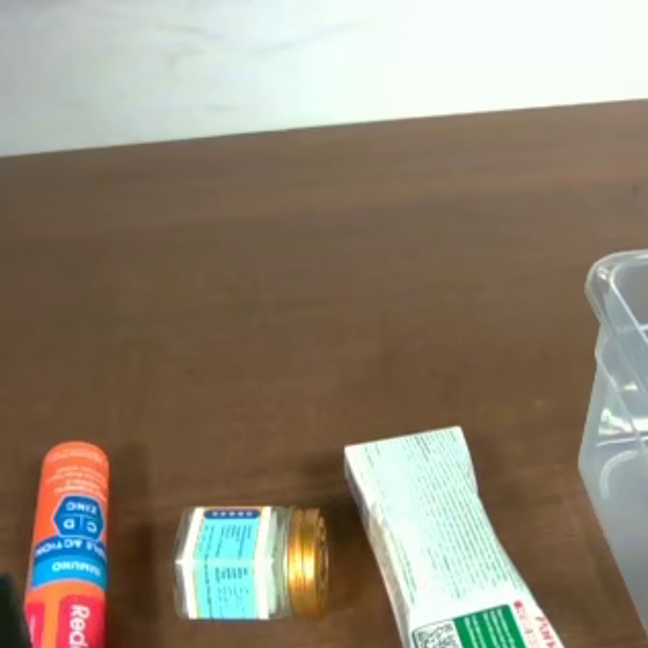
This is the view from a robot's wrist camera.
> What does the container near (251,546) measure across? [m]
The container near (251,546) is approximately 0.053 m in width.
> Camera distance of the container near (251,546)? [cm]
The container near (251,546) is at a depth of 23.0 cm.
